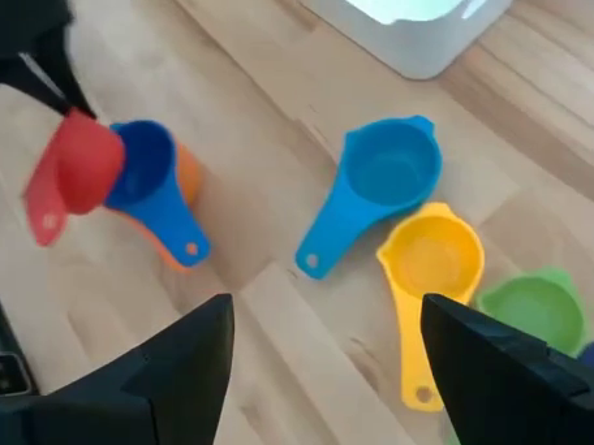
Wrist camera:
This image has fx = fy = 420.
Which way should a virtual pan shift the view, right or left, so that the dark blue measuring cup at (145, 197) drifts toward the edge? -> right
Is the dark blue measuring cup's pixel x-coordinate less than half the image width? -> yes
